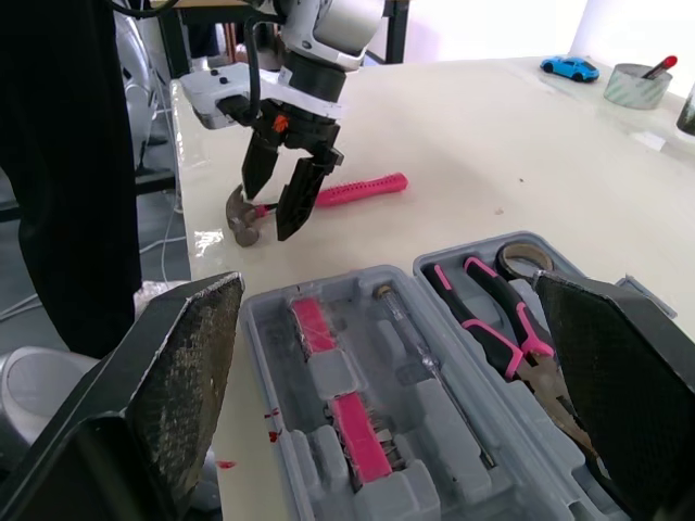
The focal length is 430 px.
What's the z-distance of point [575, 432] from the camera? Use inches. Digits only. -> 8.8
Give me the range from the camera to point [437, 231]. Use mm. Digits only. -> 371
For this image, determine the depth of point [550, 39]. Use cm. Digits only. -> 84.6
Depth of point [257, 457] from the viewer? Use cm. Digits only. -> 22.5
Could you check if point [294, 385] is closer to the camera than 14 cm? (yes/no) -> No
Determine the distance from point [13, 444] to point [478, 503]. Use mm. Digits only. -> 316
